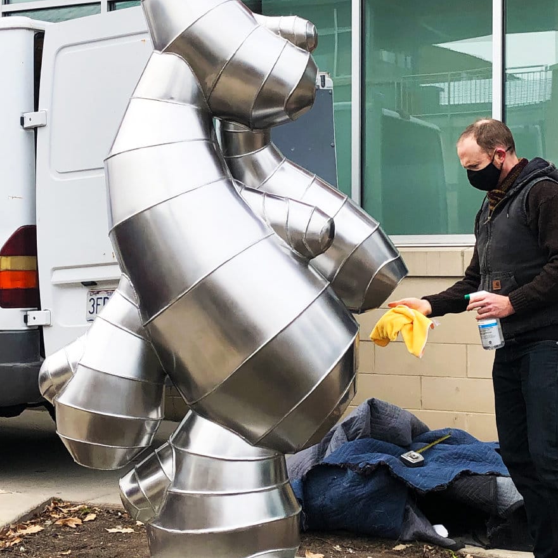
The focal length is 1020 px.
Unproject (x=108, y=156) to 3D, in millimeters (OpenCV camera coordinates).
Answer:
(-569, -410, 3426)

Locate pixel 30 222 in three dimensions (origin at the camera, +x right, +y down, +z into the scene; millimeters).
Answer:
(-1396, -315, 5759)

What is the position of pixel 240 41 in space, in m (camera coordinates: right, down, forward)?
(-0.13, -0.78, 3.35)

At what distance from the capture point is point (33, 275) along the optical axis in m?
5.79

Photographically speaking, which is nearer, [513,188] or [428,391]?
[513,188]

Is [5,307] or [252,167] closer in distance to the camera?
[252,167]

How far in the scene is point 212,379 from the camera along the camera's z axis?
10.9 feet

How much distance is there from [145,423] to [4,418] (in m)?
5.57

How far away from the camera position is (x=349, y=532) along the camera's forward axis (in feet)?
16.4

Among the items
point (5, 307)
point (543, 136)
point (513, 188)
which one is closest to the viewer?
point (513, 188)

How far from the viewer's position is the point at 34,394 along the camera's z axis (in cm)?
572

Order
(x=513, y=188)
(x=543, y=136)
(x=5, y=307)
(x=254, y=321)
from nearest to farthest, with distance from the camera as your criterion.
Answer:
(x=254, y=321) → (x=513, y=188) → (x=5, y=307) → (x=543, y=136)

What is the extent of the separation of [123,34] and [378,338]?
8.20ft

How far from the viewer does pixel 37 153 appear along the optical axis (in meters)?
5.73

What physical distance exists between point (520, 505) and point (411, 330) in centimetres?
134

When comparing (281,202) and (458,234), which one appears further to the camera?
(458,234)

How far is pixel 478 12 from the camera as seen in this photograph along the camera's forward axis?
7446mm

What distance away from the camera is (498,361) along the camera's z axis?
4.11 m

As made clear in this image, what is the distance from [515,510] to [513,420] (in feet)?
2.67

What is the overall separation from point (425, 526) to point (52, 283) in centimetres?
242

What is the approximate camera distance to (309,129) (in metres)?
6.55

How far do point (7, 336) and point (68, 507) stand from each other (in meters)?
1.00

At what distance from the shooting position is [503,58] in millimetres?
7316
